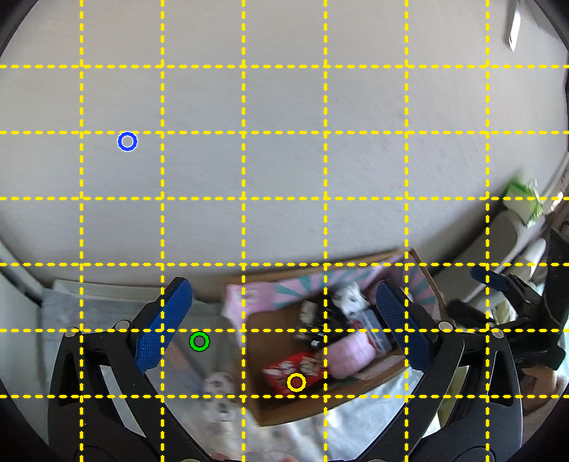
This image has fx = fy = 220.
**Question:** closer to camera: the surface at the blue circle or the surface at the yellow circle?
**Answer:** The surface at the blue circle.

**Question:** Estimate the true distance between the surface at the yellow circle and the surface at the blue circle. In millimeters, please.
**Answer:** ~333 mm.

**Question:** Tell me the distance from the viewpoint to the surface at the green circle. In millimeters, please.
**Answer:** ~288 mm.

